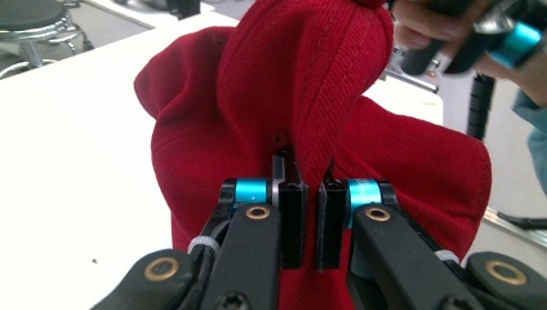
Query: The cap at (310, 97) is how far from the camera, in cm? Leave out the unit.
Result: 9.0
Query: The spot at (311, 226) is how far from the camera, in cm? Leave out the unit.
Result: 9.1
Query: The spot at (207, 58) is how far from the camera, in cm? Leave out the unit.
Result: 13.6
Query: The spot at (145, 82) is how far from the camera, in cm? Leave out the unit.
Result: 16.4
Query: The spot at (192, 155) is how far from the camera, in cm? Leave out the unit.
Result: 14.1
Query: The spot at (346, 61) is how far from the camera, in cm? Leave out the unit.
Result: 8.8
